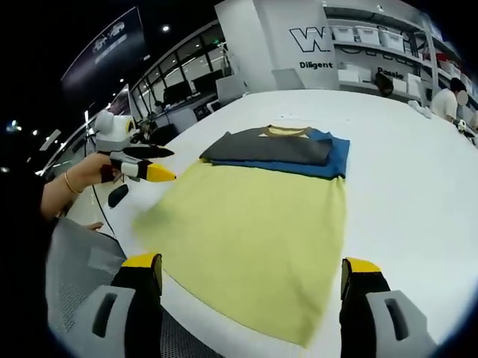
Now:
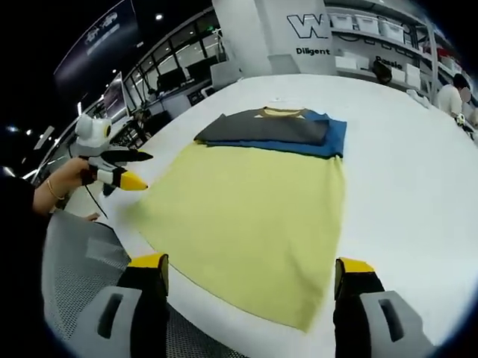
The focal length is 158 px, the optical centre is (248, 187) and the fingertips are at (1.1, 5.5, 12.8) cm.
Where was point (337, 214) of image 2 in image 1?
[338, 235]
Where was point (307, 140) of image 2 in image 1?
[310, 161]
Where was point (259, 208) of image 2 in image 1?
[262, 229]
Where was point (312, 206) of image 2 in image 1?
[314, 228]
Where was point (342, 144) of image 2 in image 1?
[345, 164]
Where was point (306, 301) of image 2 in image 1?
[306, 318]
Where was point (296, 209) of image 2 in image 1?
[298, 231]
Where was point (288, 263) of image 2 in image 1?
[289, 282]
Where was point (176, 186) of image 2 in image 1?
[182, 203]
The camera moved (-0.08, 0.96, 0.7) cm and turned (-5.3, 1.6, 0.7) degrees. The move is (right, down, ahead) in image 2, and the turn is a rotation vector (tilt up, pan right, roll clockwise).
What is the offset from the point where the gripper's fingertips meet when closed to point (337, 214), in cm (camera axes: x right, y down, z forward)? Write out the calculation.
In image 1: (338, 235)
Lens distortion: too large to triangulate
Estimated depth ≈ 16.9 cm
Right of the camera ≈ 10.9 cm
Down from the camera ≈ 3.3 cm
From the fingertips = (right, down, depth) - fingertips = (10.9, 3.3, 16.9) - (1.1, 5.5, 12.8) = (9.8, -2.2, 4.1) cm
If I closed now, would that point be between the fingertips? no
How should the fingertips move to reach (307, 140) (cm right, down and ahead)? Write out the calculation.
In image 1: (310, 161)
Lens distortion: small
With the camera's turn undone = (310, 161) rotated by (5.3, -1.6, -0.7) degrees = (306, 145)
Parallax in y = 145 - 140 = 5 px, too small to triangulate
Estimated depth ≈ 26.8 cm
Right of the camera ≈ 10.9 cm
Down from the camera ≈ -8.6 cm
From the fingertips = (right, down, depth) - fingertips = (10.9, -8.6, 26.8) - (1.1, 5.5, 12.8) = (9.8, -14.1, 14.0) cm
If I closed now, would that point be between the fingertips? no
